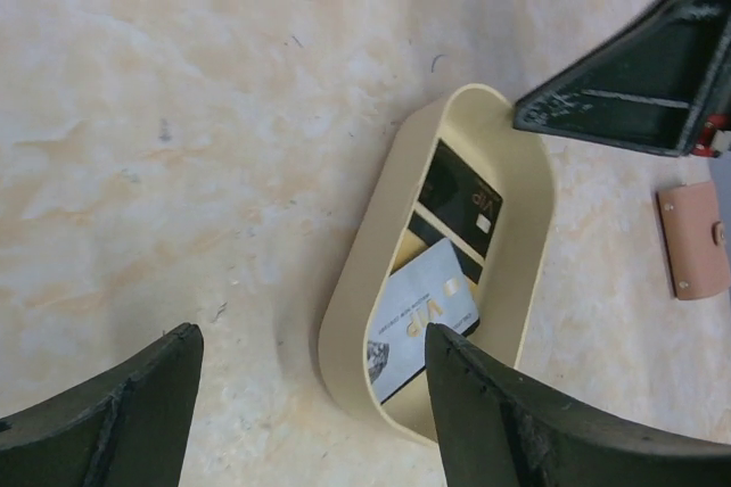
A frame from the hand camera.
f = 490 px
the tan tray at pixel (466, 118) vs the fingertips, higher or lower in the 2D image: Higher.
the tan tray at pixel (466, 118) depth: 28 centimetres.
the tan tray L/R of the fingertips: Right.
